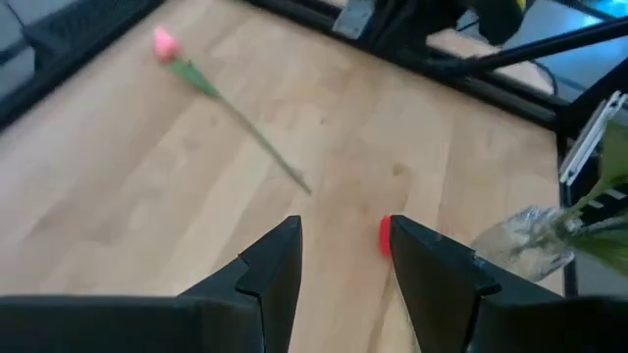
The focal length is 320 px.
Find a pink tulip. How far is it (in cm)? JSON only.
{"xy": [167, 47], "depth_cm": 46.9}
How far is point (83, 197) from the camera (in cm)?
35.9
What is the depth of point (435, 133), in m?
0.509
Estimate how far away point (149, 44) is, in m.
0.491
